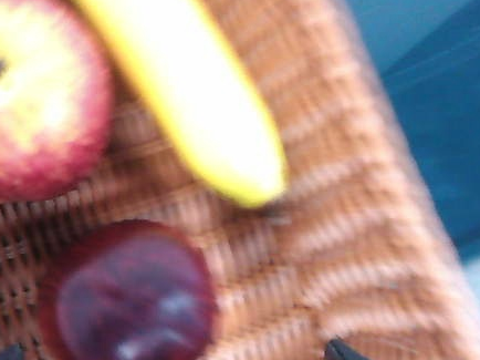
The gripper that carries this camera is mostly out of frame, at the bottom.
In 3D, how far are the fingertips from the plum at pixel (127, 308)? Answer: About 1.2 inches
